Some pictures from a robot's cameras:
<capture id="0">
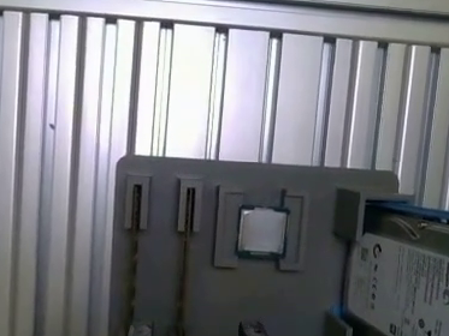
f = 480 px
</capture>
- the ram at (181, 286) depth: 34 cm
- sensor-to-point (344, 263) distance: 36 cm
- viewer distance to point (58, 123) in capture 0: 33 cm
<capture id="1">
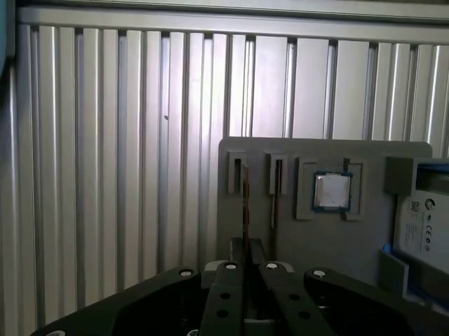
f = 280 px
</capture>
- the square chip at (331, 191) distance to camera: 25 cm
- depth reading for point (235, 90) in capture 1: 26 cm
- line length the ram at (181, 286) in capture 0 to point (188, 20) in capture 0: 19 cm
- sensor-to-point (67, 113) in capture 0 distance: 33 cm
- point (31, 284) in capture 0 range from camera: 33 cm
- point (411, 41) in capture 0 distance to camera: 37 cm
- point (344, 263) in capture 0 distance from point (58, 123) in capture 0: 23 cm
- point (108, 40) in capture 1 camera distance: 25 cm
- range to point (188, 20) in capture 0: 34 cm
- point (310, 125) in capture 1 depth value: 26 cm
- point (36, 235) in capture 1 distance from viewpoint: 27 cm
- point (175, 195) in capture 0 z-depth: 33 cm
